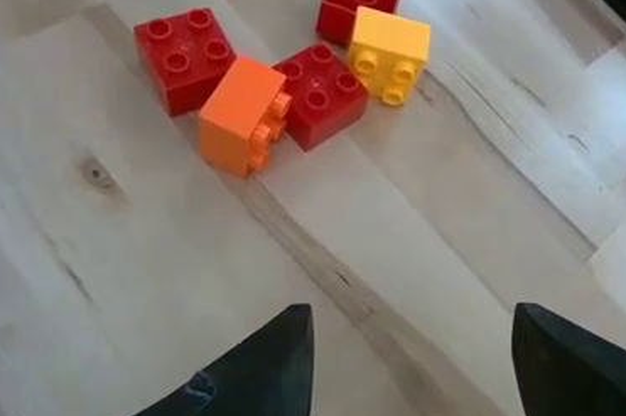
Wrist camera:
If objects were handed over in order from the top of the image to the bottom, which of the small orange block @ (243, 113) or the yellow cube @ (388, 41) would be handed over last?
(A) the yellow cube
(B) the small orange block
Answer:
B
Measuring horizontal pixel position from the image's left edge, is the yellow cube @ (388, 41) farther from that edge than the small orange block @ (243, 113)?
(A) yes
(B) no
Answer:
A
